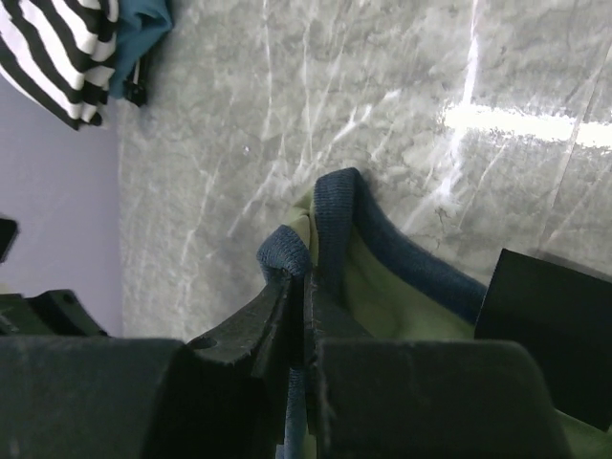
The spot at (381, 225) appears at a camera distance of 16.0 centimetres.
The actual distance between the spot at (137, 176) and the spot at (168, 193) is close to 10.3 centimetres.
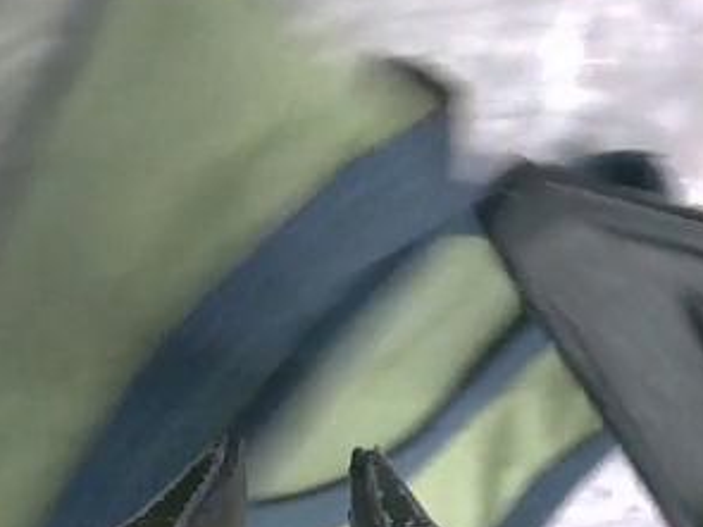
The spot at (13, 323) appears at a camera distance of 18.0 centimetres.
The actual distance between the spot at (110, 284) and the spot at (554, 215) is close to 9.1 centimetres.
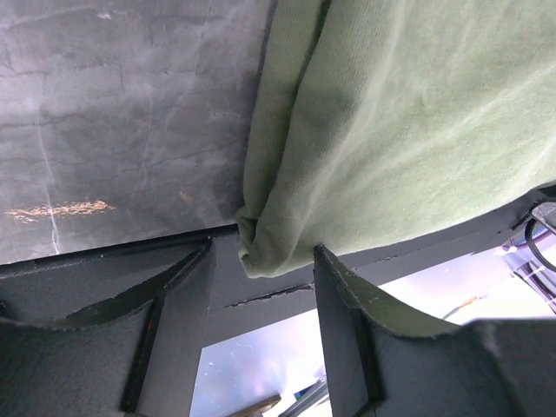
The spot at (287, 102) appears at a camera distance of 10.1 centimetres.
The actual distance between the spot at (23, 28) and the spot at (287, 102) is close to 6.3 centimetres.
